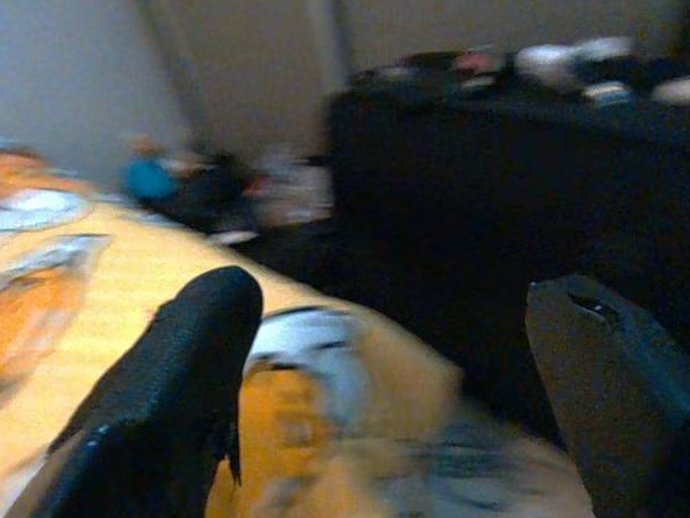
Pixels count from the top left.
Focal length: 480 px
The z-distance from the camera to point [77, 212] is 589 mm.
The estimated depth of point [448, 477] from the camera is 861 mm.
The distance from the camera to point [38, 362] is 390 mm.
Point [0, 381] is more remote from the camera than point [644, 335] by 310 mm.
